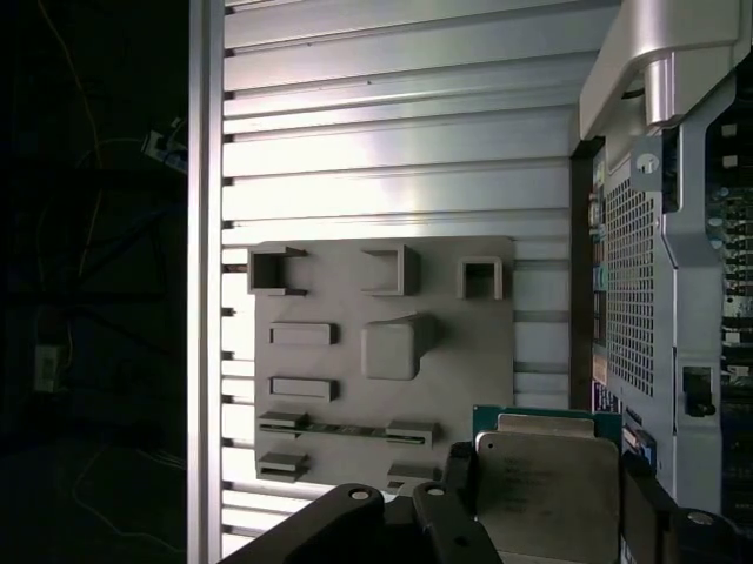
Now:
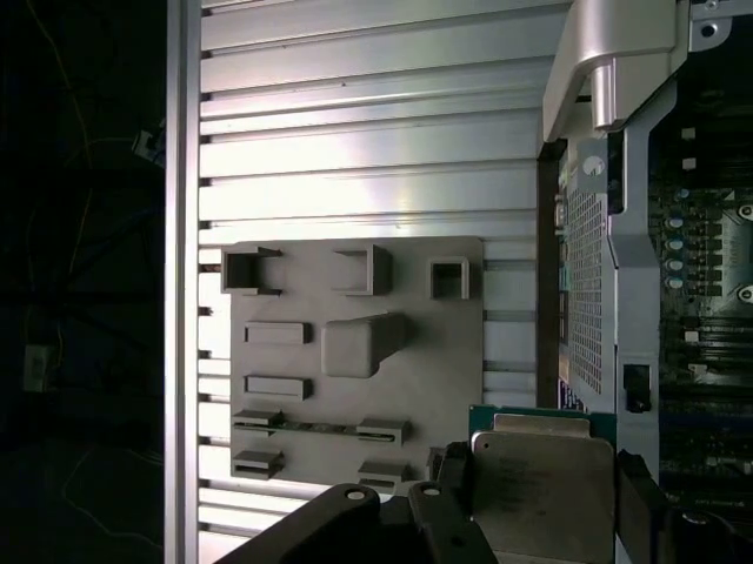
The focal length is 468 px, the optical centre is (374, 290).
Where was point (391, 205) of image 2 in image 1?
[418, 204]
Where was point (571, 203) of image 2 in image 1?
[609, 202]
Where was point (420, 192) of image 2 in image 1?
[446, 191]
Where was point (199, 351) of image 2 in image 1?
[222, 352]
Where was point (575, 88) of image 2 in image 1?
[624, 84]
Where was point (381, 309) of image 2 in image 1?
[410, 310]
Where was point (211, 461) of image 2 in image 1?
[234, 463]
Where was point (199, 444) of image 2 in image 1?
[222, 446]
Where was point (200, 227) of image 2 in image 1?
[223, 227]
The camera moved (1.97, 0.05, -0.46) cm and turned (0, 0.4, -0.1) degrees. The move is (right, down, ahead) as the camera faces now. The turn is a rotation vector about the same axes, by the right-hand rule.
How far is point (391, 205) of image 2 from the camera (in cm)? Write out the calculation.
Same point in image 1: (418, 204)
Lens distortion: small
Corrected for the turn = (418, 204) rotated by (0, -0.4, 0.1) degrees = (415, 204)
Parallax in x = 415 − 391 = 24 px
Pixels from centre = 415 − 374 = 41 px
Depth = (focal length × move right − pixels from centre × move ahead) ÷ parallax = (468 × 1.97 − 41 × (-0.46)) ÷ 24 = (921.96 − (-18.86)) ÷ 24 = 940.82 ÷ 24 = 39.2 cm
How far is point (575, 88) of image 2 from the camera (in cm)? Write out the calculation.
Same point in image 1: (624, 84)
Lens distortion: small
Corrected for the turn = (624, 84) rotated by (0, -0.4, 0.1) degrees = (620, 85)
Parallax in x = 620 − 575 = 45 px
Pixels from centre = 620 − 374 = 246 px
Depth = (focal length × move right − pixels from centre × move ahead) ÷ parallax = (468 × 1.97 − 246 × (-0.46)) ÷ 45 = (921.96 − (-113.16)) ÷ 45 = 1035.12 ÷ 45 = 23.0 cm
